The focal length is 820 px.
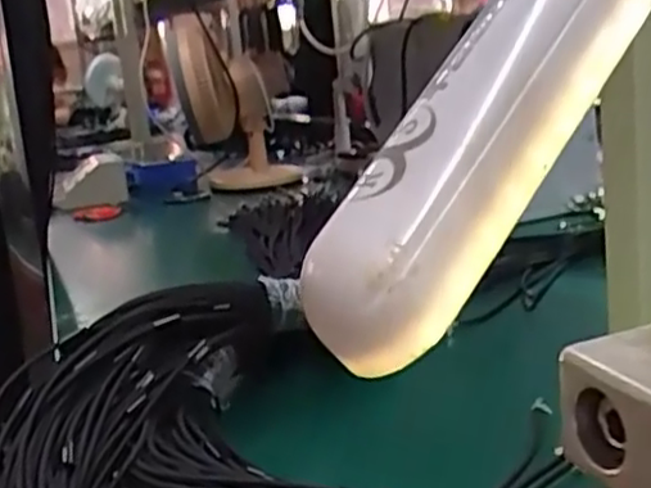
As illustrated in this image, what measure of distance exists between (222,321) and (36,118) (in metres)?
0.608

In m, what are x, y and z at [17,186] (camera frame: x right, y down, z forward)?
(-0.412, -0.076, 1.083)

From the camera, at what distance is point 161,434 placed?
1.621 ft

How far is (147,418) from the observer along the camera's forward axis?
1.643 ft

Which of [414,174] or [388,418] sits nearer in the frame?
[414,174]

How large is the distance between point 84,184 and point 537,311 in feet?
3.327

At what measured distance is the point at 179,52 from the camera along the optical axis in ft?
4.853

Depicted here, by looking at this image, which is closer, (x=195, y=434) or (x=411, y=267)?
(x=411, y=267)

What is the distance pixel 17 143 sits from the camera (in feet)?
3.467

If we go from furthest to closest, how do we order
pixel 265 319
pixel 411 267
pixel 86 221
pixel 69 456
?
1. pixel 86 221
2. pixel 265 319
3. pixel 69 456
4. pixel 411 267

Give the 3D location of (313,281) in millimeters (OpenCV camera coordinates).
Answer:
(-2, 5, 112)

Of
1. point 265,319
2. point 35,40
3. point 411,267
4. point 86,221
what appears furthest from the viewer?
point 86,221

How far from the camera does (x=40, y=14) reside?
3.350 feet

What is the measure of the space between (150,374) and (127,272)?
3.187 feet

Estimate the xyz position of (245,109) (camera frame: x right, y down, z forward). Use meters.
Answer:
(-0.151, -0.254, 1.534)

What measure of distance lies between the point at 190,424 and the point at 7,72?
672mm

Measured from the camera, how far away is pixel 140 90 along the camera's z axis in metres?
2.574

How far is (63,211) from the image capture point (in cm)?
150.2

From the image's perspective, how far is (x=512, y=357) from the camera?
715mm

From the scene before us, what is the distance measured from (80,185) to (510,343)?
103.6 cm

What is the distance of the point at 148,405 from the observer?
1.668 ft

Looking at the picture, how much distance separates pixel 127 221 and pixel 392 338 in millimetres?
1442

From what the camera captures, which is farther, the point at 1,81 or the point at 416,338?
the point at 1,81
